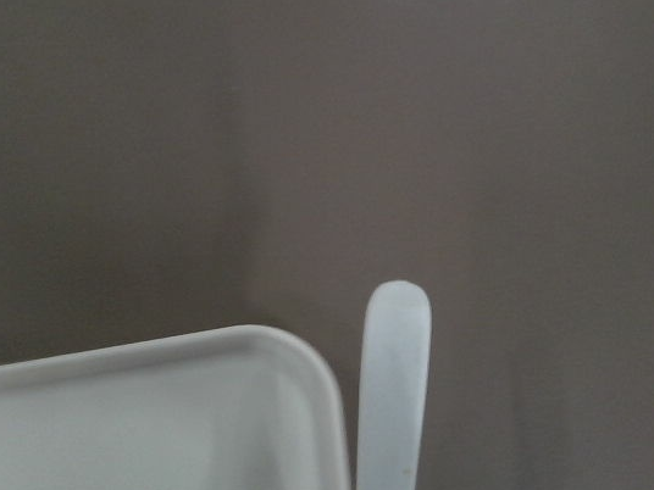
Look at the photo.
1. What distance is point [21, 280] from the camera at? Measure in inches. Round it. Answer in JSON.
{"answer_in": 8}
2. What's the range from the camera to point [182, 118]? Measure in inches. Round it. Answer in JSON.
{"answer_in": 8}
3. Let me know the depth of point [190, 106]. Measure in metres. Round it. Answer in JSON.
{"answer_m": 0.19}
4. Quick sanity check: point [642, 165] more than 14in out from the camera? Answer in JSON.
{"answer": false}
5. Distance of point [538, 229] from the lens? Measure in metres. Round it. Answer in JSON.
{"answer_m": 0.20}
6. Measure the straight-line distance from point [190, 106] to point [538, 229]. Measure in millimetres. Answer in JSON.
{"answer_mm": 127}
